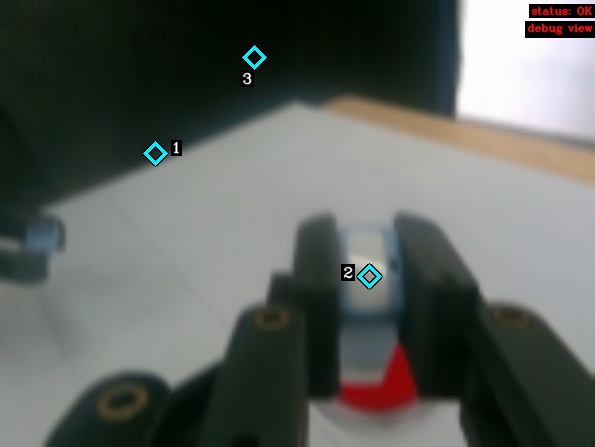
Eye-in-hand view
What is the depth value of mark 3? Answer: 1295 mm.
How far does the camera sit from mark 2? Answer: 87 mm.
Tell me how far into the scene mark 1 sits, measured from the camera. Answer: 1262 mm.
